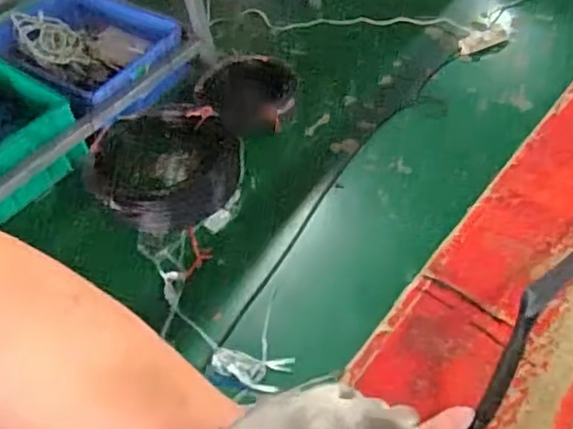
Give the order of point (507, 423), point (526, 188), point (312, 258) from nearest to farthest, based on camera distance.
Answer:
point (507, 423) < point (526, 188) < point (312, 258)

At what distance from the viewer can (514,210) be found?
67.7cm

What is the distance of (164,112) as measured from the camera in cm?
183.5

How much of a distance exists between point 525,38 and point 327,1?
86.8cm

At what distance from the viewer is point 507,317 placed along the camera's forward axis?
610mm

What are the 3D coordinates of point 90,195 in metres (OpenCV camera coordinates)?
(-0.538, -0.067, 1.740)

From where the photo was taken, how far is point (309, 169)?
1.770 meters

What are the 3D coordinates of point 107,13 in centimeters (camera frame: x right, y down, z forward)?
(-62.7, -70.9, 209.4)

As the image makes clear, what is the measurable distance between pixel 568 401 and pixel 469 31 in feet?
5.417

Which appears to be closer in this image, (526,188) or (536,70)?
(526,188)

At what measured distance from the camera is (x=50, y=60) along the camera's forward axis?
6.884 feet

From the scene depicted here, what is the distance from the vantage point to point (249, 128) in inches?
72.60

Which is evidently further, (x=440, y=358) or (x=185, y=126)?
(x=185, y=126)

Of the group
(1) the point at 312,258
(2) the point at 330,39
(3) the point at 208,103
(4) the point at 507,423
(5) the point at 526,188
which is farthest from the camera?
(2) the point at 330,39

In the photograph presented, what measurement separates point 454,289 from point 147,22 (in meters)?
1.691

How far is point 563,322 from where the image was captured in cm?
59.9

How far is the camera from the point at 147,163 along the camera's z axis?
5.866ft

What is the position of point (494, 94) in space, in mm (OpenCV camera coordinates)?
(641, -377, 1841)

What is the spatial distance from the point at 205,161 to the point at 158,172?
0.441 ft

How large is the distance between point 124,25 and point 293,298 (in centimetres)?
109.5

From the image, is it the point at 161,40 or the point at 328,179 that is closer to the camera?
the point at 328,179

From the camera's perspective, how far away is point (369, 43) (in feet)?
6.767

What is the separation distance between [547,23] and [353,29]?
666 millimetres
